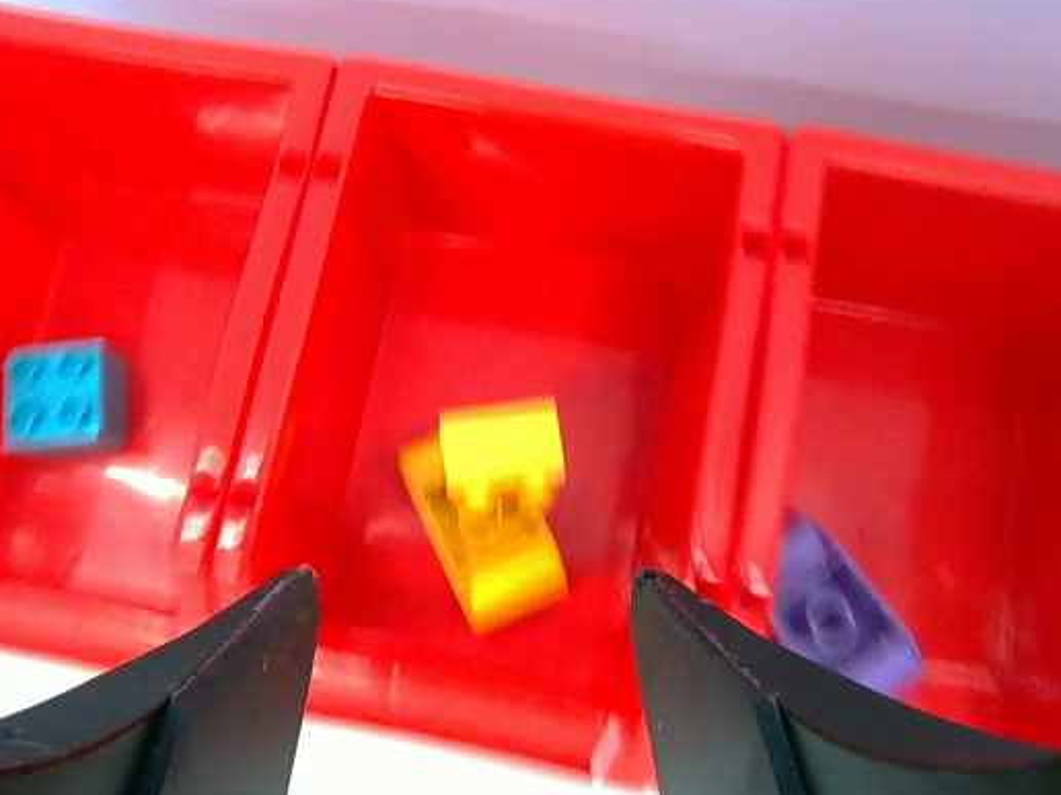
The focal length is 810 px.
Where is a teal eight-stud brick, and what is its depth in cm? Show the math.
Position in the image: (62, 391)
Opposite edges: (64, 344), (64, 450)
Apparent span = 450 - 344 = 106 px
Actual span ≈ 3.5 cm
Depth = focal length × actual span / apparent span = 810 × 3.5 / 106 = 26.7 cm
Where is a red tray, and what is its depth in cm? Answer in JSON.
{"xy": [77, 179], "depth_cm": 27.9}
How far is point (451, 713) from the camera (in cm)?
22.0
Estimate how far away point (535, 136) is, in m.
0.219
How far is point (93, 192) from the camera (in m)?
0.286
